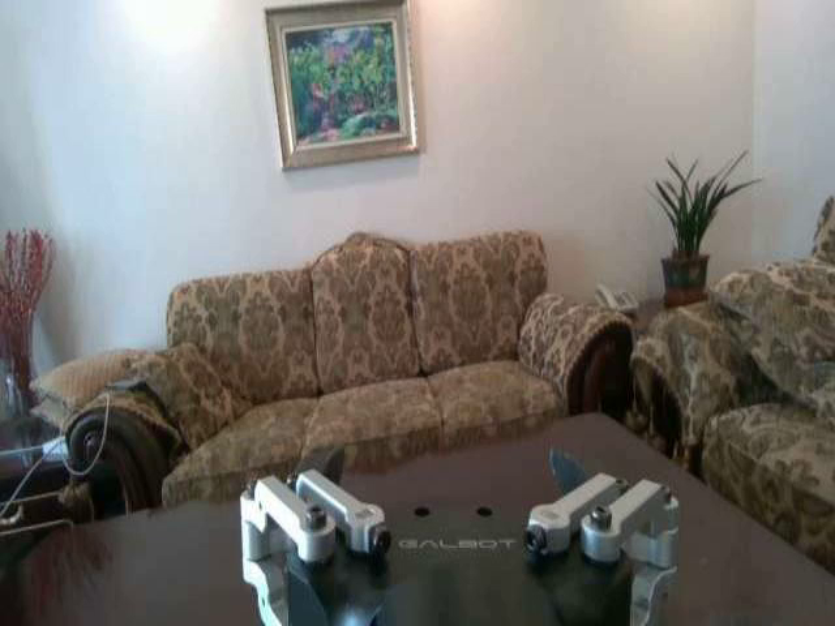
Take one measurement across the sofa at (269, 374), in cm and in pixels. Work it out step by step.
Real size ≈ 243.5 cm
Edges: (61, 423), (581, 302)
Apparent size = √((581 - 61)² + (423 - 302)²) = 534 px
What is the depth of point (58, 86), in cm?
230.5
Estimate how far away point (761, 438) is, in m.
1.265
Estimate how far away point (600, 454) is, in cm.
119.1
